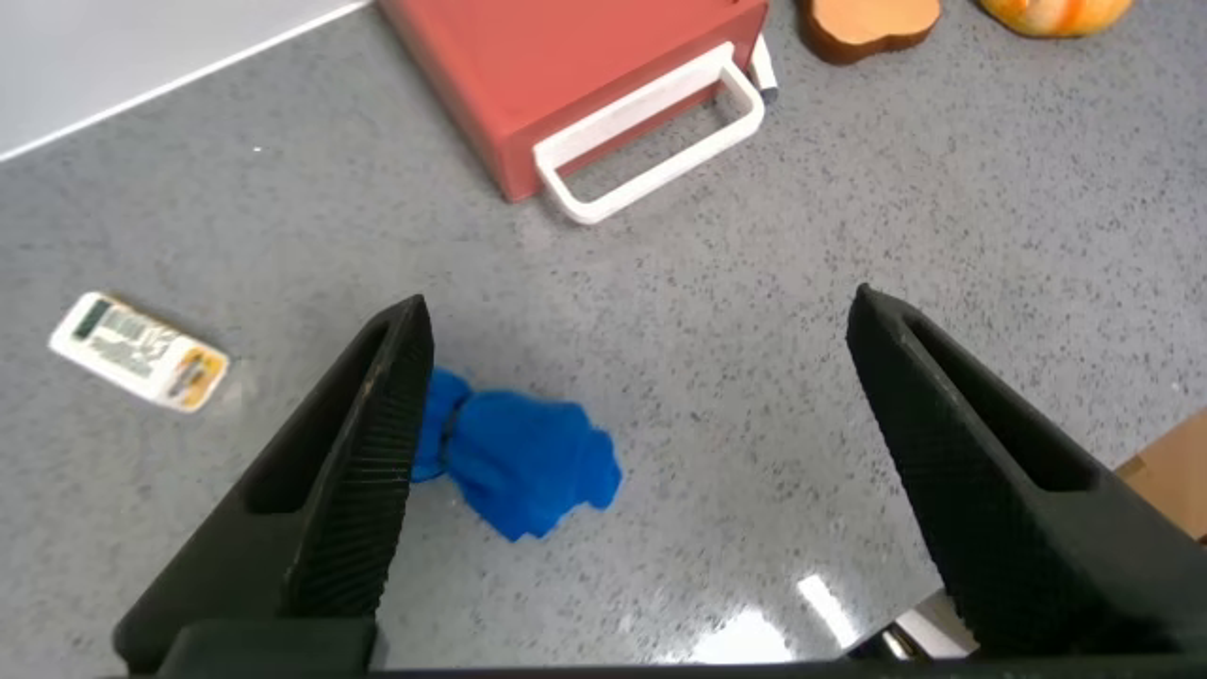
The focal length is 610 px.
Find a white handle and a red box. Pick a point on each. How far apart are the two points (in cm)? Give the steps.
White handle: at (713, 66), depth ~ 39.8 cm
Red box: at (530, 63), depth ~ 36.7 cm
Difference across the image ~ 11.7 cm
Depth difference = 39.8 - 36.7 = 3.1 cm
Distance = sqrt(difference across the image**2 + depth difference**2) = sqrt(11.7**2 + 3.1**2) = 12.1 cm
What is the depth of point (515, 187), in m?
0.397
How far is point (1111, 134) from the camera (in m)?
0.438
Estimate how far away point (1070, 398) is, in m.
0.383
